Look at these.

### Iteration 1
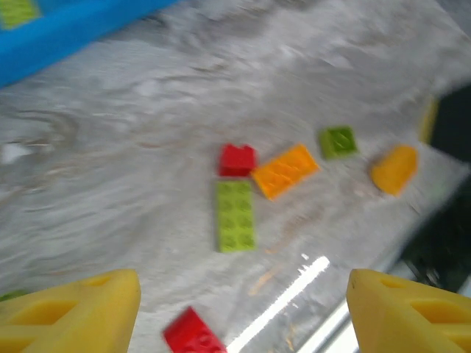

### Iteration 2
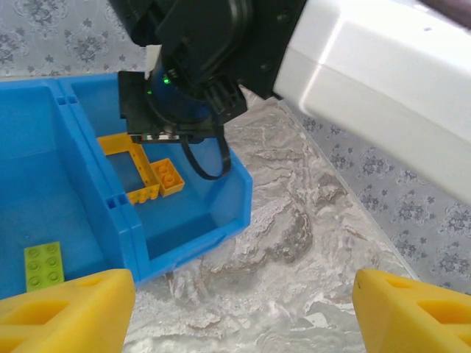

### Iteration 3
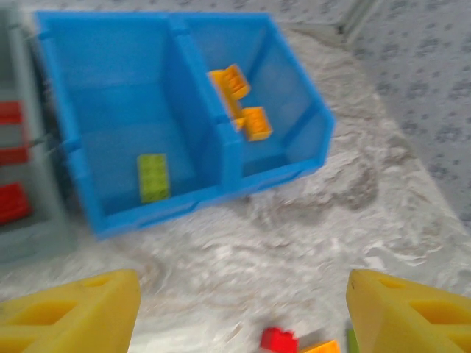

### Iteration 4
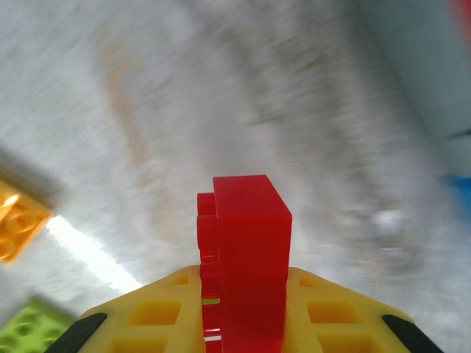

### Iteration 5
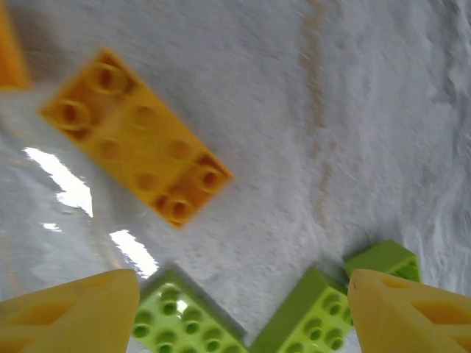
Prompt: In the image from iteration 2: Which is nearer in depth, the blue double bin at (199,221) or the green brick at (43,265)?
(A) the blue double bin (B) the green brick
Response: (B)

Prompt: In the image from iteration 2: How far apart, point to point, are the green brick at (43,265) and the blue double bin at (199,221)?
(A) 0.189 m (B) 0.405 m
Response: (A)

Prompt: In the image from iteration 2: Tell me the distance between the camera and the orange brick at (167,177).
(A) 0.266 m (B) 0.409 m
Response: (B)

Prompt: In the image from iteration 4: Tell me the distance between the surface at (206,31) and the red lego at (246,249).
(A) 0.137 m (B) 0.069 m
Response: (A)

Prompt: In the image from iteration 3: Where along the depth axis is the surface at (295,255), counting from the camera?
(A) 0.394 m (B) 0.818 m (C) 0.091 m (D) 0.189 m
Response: (A)

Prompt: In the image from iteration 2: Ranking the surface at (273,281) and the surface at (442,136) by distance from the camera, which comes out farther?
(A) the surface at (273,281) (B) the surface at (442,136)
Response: (A)

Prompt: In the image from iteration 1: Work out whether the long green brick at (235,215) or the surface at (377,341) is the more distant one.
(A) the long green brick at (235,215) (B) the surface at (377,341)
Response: (A)

